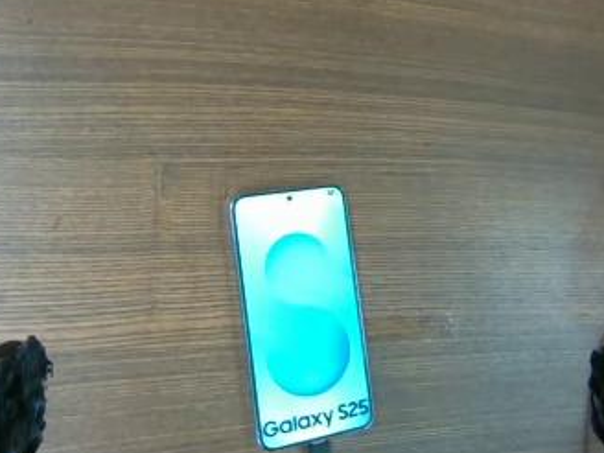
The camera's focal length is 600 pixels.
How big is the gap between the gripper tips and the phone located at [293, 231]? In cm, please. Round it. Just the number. 25
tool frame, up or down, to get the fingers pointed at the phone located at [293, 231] down
